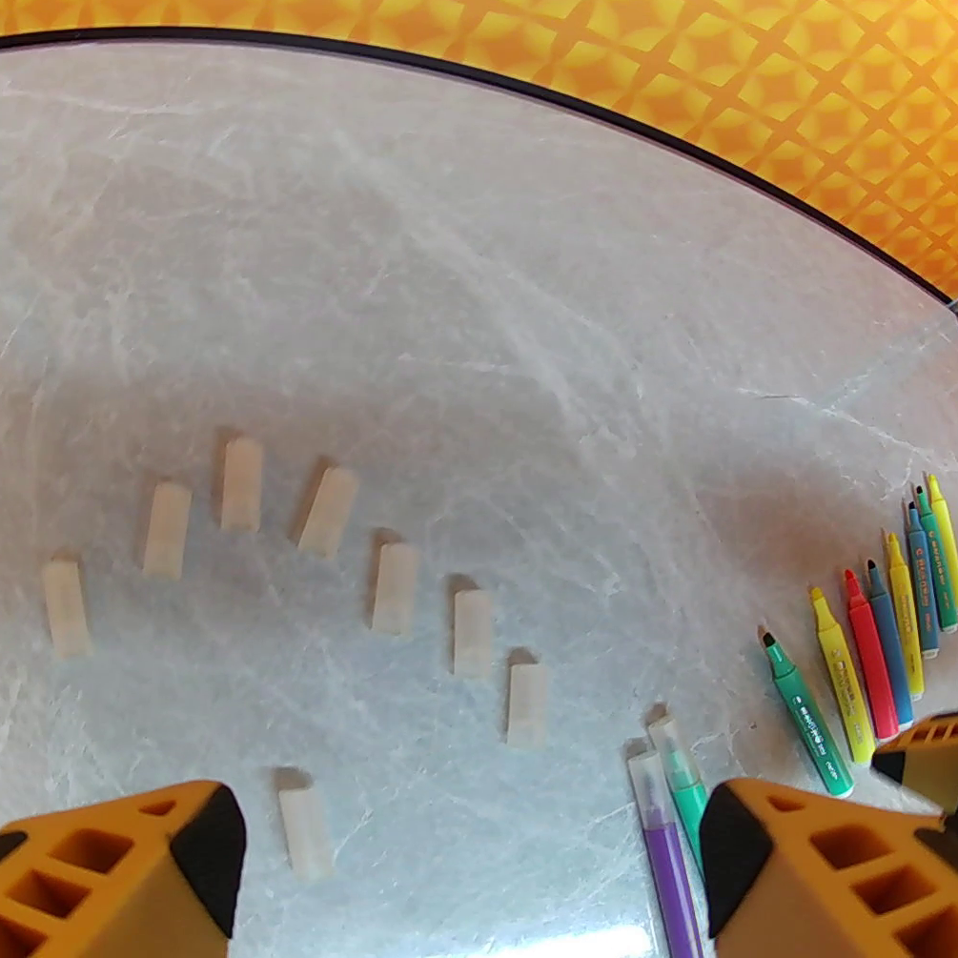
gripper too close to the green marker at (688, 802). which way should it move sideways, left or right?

Left.

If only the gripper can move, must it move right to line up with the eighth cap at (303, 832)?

No.

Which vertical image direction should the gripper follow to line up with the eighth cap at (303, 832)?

Down.

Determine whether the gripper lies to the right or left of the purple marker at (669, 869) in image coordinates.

Left.

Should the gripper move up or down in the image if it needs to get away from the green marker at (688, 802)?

Up.

